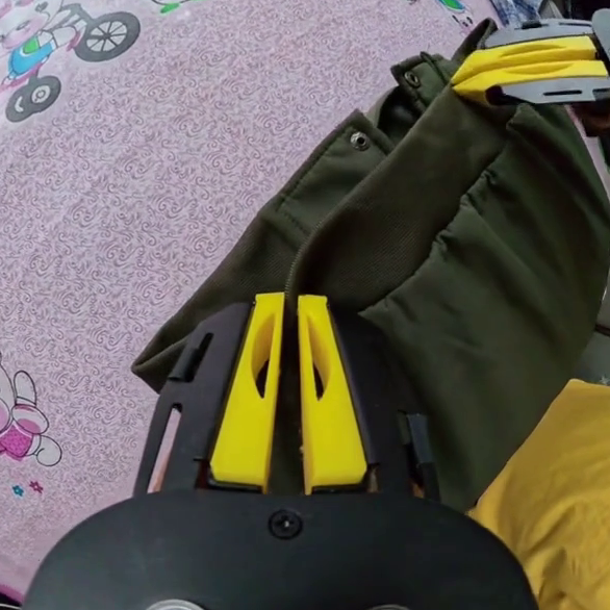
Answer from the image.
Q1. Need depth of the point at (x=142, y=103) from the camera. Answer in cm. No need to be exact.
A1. Roughly 16 cm.

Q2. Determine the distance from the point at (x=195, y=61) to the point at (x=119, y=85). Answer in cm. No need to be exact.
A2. Just about 6 cm.

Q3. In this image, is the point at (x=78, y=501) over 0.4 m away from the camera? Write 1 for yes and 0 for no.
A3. 0

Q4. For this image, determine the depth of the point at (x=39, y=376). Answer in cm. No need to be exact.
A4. 16 cm, roughly.

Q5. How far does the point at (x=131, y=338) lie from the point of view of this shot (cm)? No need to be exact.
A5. Maybe 18 cm.

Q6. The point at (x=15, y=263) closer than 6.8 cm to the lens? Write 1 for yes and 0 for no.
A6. 0

